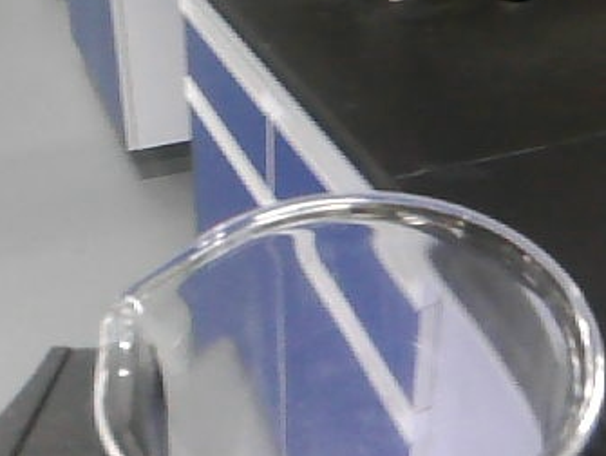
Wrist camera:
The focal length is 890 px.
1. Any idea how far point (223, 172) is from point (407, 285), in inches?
~46.4 in
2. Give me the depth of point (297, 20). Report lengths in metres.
Around 1.018 m.
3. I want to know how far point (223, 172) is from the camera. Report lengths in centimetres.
Approximately 129.8 cm.
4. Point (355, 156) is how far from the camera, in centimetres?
I'd say 76.6 cm.
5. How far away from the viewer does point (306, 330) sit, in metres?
The camera is 0.135 m from point (306, 330).
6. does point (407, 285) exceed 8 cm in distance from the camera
Yep.
